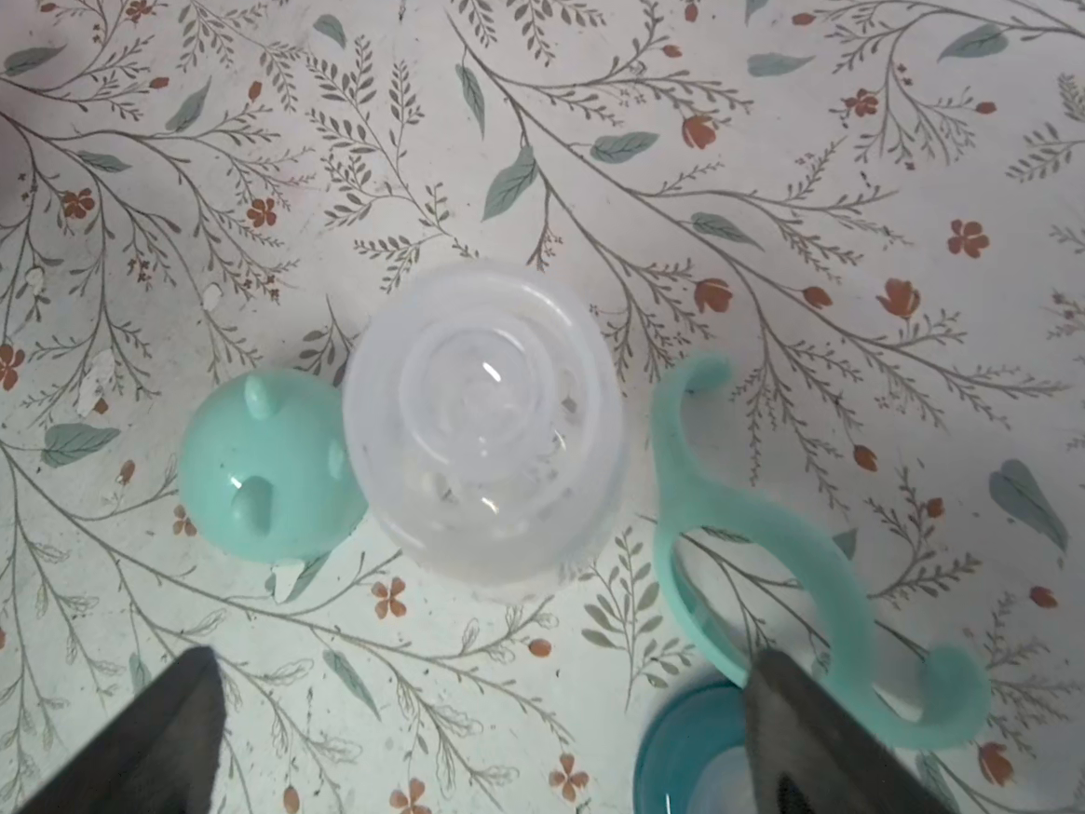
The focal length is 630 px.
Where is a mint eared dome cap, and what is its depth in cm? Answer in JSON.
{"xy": [265, 474], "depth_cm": 20.3}
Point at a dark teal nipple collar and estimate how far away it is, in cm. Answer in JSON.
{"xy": [691, 782], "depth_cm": 19.3}
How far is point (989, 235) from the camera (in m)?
0.263
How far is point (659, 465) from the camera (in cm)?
21.7
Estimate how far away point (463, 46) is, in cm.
30.9
